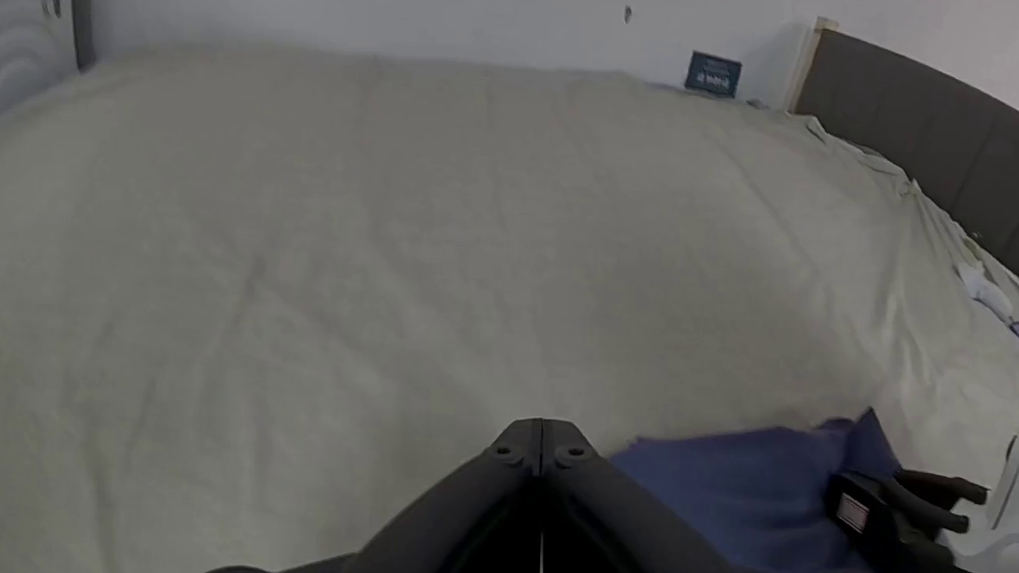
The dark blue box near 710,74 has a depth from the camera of 47.2in.
